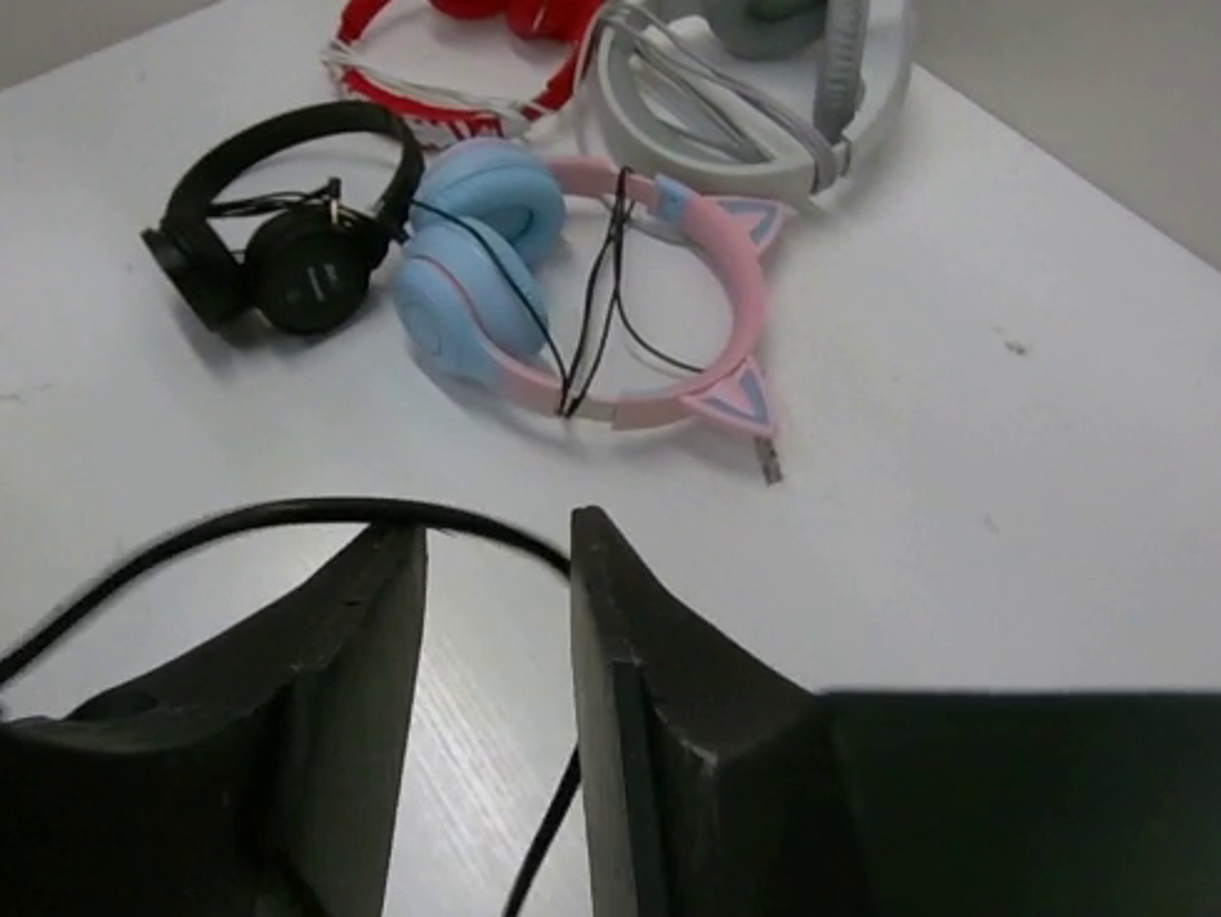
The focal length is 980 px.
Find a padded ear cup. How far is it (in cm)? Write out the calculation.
Position in the image: (492, 183)
Endpoints: (429, 168), (563, 222)
Apparent span = sqrt((563 - 429)^2 + (222 - 168)^2) = 144 px
Actual span ≈ 8.2 cm
Depth = focal length * actual span / apparent span = 980 * 8.2 / 144 = 55.8 cm
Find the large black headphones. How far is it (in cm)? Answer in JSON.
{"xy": [302, 270], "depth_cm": 52.9}
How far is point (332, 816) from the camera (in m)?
0.082
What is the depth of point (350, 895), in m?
0.088
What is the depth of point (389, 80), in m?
0.644
